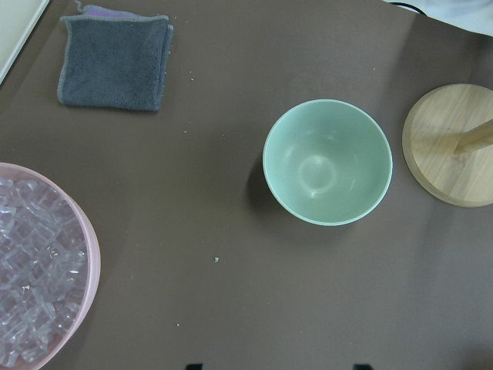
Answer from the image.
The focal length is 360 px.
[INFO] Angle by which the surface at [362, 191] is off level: 55 degrees
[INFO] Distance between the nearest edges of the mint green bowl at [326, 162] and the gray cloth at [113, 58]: 14 cm
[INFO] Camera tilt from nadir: 9 degrees
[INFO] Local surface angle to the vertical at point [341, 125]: 36 degrees
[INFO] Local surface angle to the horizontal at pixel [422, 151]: 0 degrees
